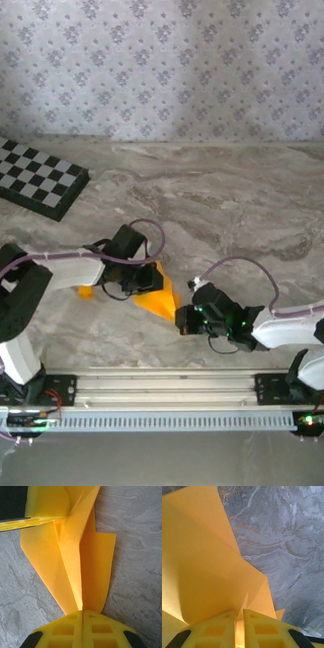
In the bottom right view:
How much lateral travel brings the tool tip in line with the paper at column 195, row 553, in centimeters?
left: 2.1 centimeters
